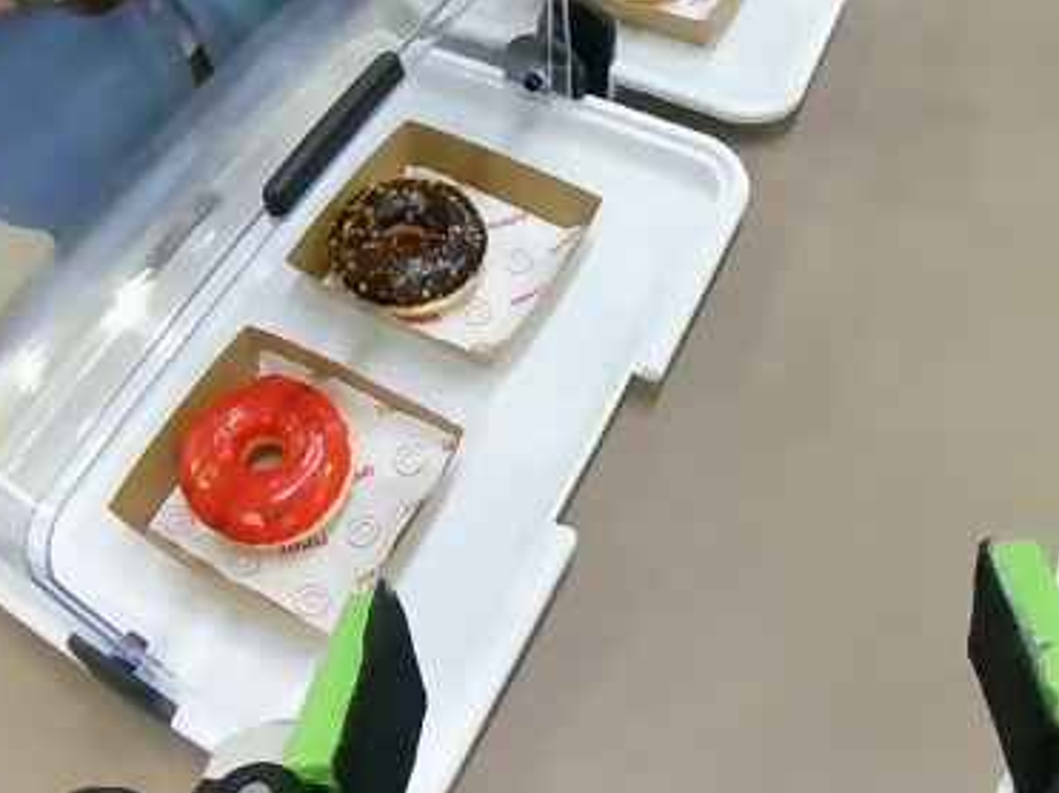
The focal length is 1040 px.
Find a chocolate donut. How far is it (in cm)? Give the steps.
Pixel: (409, 243)
Edges: (343, 210), (474, 275)
Size in pixels = √((474 − 343)² + (275 − 210)²) = 146 px
Physical size ≈ 8.7 cm
Depth = focal length × physical size / size in pixels = 1040 × 8.7 / 146 = 62.0 cm
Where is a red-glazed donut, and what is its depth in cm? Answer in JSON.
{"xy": [264, 454], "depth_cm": 51.3}
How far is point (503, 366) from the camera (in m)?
0.57
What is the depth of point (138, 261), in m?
0.39
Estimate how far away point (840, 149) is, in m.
0.69
